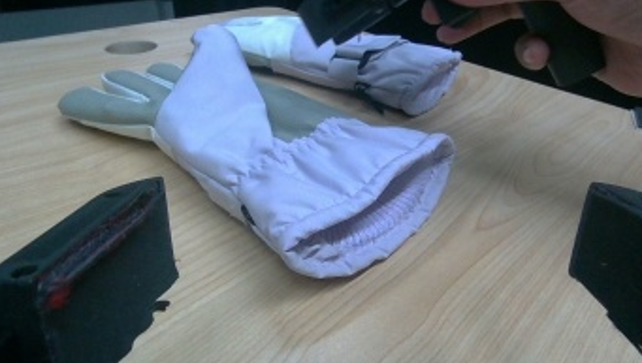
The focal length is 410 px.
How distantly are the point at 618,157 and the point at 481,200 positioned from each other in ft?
0.40

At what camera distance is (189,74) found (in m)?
0.24

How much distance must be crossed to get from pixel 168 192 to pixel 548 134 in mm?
260

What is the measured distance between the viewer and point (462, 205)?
21.8cm

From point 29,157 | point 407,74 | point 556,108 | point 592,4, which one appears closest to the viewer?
point 592,4

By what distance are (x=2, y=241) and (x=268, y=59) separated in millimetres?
234

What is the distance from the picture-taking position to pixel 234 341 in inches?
5.74

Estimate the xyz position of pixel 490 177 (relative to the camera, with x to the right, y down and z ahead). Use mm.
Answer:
(102, -2, 242)

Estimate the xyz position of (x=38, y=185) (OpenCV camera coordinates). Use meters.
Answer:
(-0.149, 0.002, 0.219)

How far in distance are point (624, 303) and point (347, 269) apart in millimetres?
104

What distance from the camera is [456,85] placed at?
1.208 feet

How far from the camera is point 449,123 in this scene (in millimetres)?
302

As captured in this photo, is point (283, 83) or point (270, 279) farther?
point (283, 83)

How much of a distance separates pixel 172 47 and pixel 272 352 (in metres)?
0.37

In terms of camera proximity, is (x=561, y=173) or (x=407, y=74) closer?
(x=561, y=173)

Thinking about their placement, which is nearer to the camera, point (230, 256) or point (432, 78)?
point (230, 256)

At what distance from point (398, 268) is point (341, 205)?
0.146 feet

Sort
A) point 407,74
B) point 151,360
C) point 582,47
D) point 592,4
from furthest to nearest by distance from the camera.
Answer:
point 407,74 > point 582,47 > point 592,4 > point 151,360

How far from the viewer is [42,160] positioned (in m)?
0.24

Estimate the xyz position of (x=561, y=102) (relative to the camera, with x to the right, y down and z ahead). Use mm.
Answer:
(207, -68, 342)

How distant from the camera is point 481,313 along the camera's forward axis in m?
0.16

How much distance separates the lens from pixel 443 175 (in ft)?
0.72

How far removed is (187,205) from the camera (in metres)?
0.21
